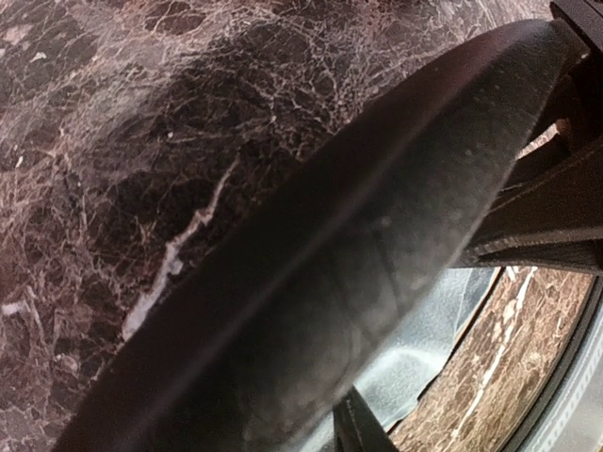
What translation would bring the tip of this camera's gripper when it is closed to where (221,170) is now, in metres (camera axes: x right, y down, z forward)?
(-0.024, -0.071, 0.003)

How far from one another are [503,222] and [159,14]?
12.3 centimetres

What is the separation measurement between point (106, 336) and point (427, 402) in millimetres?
137

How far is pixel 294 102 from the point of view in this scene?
102 mm

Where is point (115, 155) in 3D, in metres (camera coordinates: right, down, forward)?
(-0.053, -0.021, 0.084)

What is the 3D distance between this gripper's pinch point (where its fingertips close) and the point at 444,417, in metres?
0.095

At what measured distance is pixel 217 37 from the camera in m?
0.092

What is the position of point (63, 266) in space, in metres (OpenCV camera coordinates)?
(-0.069, 0.012, 0.080)

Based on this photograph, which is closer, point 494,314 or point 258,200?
point 258,200

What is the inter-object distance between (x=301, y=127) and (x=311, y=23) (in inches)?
1.69

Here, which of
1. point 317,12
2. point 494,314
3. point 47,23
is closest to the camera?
point 47,23

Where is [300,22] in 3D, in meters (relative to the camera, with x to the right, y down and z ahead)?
(0.002, -0.075, 0.102)

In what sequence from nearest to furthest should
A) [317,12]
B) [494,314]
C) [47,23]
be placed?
[47,23], [317,12], [494,314]

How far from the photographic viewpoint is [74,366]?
0.263 ft

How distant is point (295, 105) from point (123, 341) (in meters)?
0.093

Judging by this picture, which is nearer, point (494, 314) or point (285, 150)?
point (285, 150)

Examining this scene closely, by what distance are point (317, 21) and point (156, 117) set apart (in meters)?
0.068

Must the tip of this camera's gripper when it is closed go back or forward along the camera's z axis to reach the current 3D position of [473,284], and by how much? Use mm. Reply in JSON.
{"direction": "forward", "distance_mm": 23}

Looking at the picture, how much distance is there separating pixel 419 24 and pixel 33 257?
176mm

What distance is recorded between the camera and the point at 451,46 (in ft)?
0.419

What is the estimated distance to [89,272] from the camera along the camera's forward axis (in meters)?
0.083

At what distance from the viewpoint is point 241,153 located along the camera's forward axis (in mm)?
97

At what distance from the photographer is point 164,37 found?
0.284 ft

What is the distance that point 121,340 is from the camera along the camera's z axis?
8.6 centimetres

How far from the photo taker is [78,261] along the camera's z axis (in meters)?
0.081

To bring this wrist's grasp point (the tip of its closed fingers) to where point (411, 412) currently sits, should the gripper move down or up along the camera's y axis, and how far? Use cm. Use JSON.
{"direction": "down", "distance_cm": 3.1}
